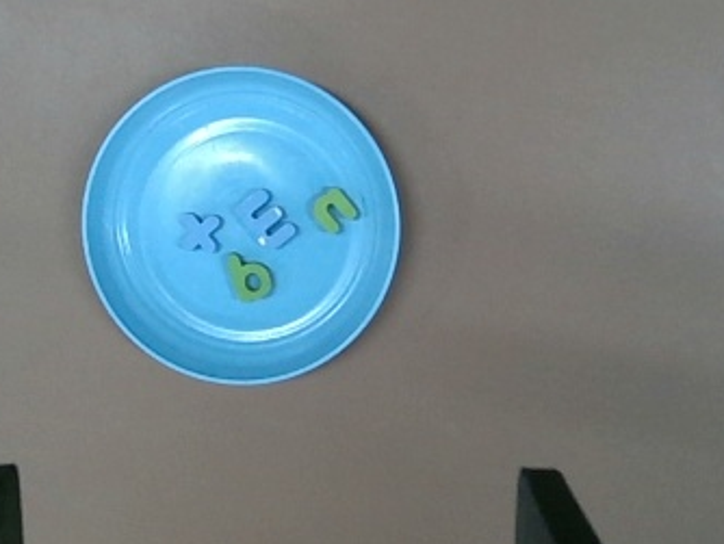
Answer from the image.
Is the blue plate near [239, 198] wider than 40 centimetres across? Answer: no
In which direction, left or right, would the small green letter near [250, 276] need to slide to be horizontally centred in this wrist-camera image? Answer: right
Hey, how would you shift the blue plate near [239, 198] so it ends up where the small green letter near [250, 276] is? Use the camera's left/right, up/down and forward/back. I need it in cm. A rough figure will do. Answer: right: 1 centimetre / down: 5 centimetres / forward: 0 centimetres
